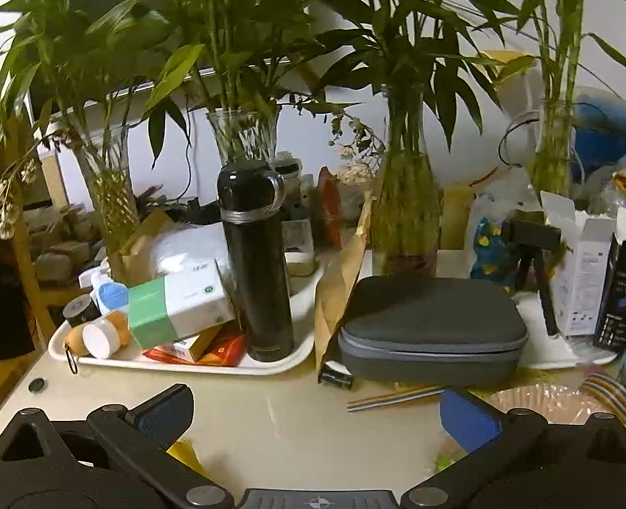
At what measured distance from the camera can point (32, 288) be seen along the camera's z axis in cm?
71.4

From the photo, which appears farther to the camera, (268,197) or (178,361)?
(178,361)

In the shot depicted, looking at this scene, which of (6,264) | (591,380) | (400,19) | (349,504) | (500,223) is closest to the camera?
(349,504)

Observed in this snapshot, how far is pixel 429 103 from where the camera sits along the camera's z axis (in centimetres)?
57.5

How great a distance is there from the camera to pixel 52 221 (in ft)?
3.498

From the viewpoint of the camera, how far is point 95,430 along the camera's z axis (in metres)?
0.069

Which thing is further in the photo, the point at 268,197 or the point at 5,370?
the point at 5,370

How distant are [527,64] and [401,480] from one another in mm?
534

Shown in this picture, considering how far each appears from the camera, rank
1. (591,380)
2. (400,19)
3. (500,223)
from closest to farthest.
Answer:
1. (591,380)
2. (400,19)
3. (500,223)

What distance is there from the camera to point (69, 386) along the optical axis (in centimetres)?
43.9

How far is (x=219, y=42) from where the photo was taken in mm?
416

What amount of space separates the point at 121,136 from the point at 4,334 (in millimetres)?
482

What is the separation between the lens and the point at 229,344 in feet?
1.596

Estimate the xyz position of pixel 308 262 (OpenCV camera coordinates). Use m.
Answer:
(-0.008, 0.014, 0.663)

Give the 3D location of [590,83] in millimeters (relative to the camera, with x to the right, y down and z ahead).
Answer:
(732, -486, 745)

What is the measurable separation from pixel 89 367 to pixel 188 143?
2.664ft

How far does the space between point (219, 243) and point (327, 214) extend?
1.099 ft

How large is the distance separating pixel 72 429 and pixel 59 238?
1246mm

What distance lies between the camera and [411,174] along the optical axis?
1.725ft

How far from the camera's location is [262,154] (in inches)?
19.53

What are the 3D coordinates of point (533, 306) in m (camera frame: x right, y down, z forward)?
(0.342, 0.073, 0.516)

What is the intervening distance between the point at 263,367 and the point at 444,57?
1.481 feet
